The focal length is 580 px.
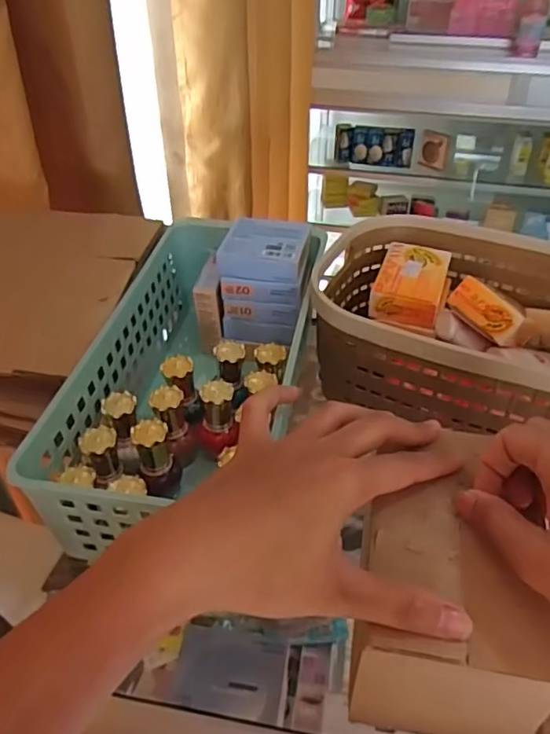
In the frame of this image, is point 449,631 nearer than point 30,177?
Yes

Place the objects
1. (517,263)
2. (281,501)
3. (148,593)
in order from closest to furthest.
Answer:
(148,593), (281,501), (517,263)

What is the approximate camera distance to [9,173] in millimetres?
601

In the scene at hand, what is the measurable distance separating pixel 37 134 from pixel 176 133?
0.424 meters

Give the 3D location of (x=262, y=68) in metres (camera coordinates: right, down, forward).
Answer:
(-0.022, -0.541, 1.061)

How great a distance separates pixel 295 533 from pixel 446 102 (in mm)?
1620

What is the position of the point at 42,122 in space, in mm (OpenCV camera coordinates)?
(-238, -251, 599)

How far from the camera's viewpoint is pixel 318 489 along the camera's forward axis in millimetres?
251

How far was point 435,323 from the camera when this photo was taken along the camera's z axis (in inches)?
17.49

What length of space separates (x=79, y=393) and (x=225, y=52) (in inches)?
29.60

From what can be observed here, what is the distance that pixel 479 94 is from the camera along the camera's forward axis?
1.523 m

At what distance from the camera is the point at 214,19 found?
885 mm

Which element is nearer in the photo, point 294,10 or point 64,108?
point 64,108

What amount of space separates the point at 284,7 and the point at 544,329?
944 millimetres

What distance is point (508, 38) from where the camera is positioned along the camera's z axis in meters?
1.520

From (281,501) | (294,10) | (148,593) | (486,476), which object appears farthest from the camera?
(294,10)

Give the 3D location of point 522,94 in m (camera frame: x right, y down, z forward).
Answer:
(0.617, -0.679, 1.457)

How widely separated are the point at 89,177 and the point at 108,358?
350 mm

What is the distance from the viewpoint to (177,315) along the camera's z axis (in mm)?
516

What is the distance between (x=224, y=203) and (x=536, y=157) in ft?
3.425

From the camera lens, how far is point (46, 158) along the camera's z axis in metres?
0.618

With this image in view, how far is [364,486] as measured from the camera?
0.850 ft
